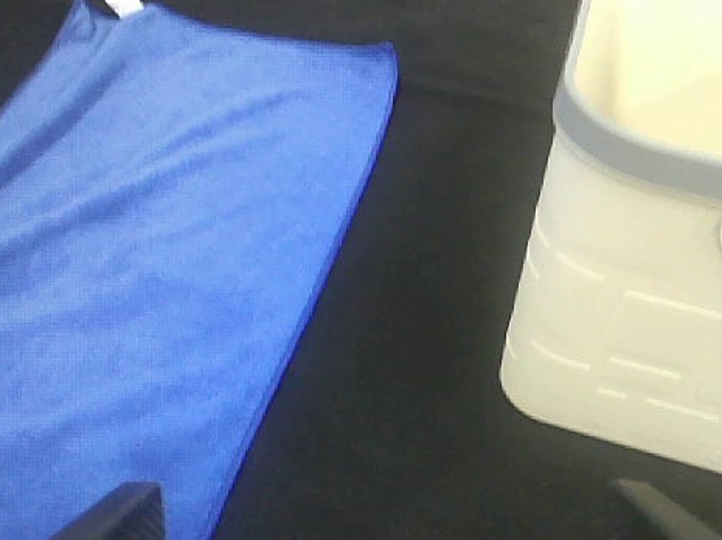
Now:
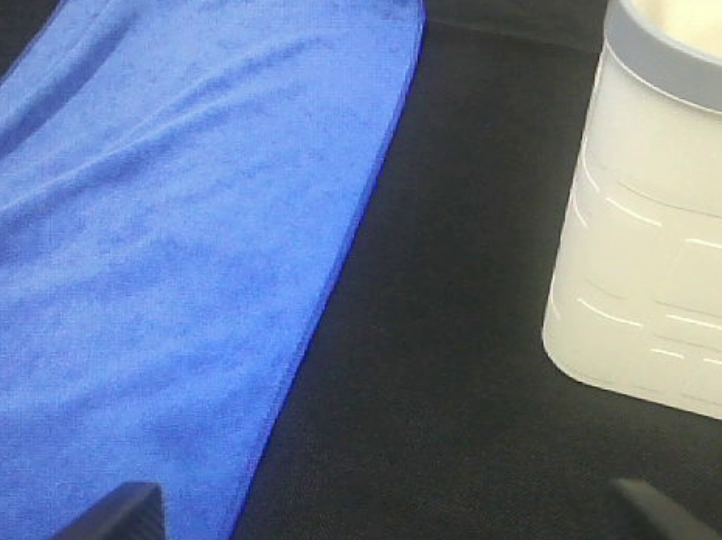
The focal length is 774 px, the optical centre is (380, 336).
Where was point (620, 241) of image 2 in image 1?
[568, 291]
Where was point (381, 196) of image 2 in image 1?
[352, 241]
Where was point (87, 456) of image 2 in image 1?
[68, 480]
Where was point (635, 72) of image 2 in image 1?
[580, 149]
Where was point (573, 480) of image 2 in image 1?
[525, 510]
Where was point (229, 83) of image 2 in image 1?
[211, 130]
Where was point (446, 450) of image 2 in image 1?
[408, 480]
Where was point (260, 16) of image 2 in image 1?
[242, 68]
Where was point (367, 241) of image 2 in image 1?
[338, 282]
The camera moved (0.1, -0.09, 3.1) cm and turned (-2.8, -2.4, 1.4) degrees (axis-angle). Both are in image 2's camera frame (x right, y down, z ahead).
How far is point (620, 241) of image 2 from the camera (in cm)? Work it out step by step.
In image 1: (568, 291)
Lens distortion: small
With the camera's turn undone = (568, 291) rotated by (2.8, 2.4, -1.4) degrees = (602, 247)
Parallax in x = 602 - 620 = -18 px
Pixels from centre = 602 - 380 = 222 px
Depth = (focal length * move right - pixels from centre * move ahead) / parallax = (774 * 0.1 - 222 * 3.1) / (-18) = (77.4 - 688.2) / (-18) = -610.8 / (-18) = 33.9 cm
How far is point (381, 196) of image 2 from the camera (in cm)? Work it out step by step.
In image 1: (352, 241)
Lens distortion: small
With the camera's turn undone = (352, 241) rotated by (2.8, 2.4, -1.4) degrees = (382, 203)
Parallax in y = 203 - 196 = 7 px, too small to triangulate
Depth by eye ≈ 52.4 cm
